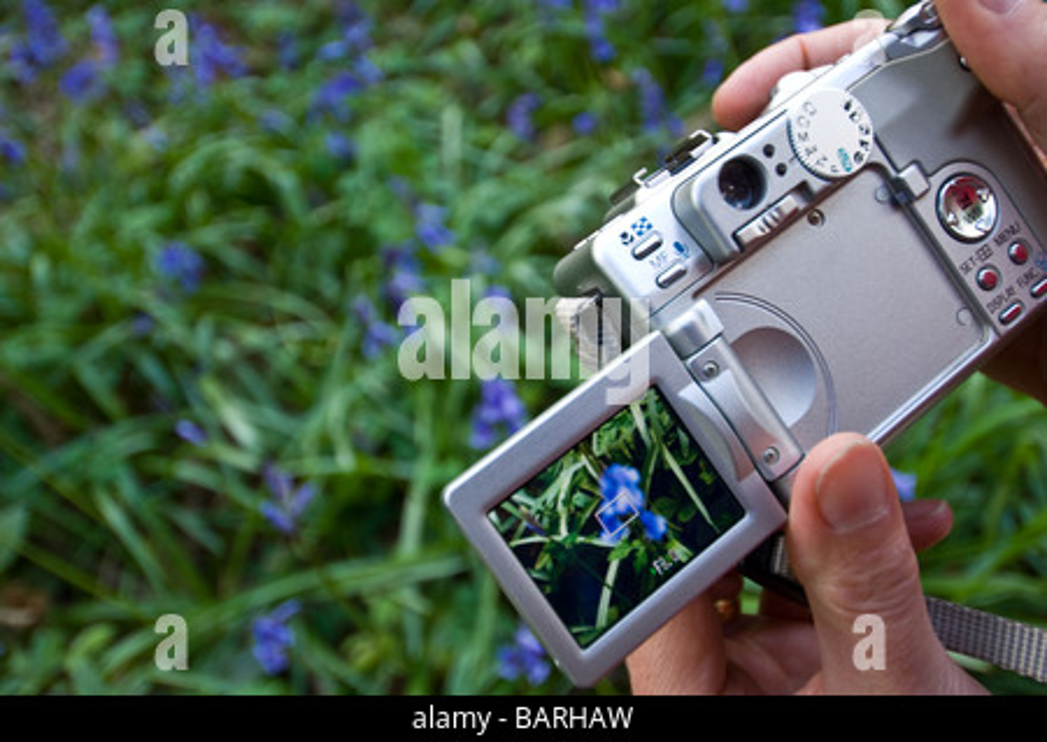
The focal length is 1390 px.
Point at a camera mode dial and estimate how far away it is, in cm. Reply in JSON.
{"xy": [831, 133], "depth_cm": 27.6}
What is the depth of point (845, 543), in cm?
26.9
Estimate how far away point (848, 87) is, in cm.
28.0
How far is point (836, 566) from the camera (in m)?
0.272
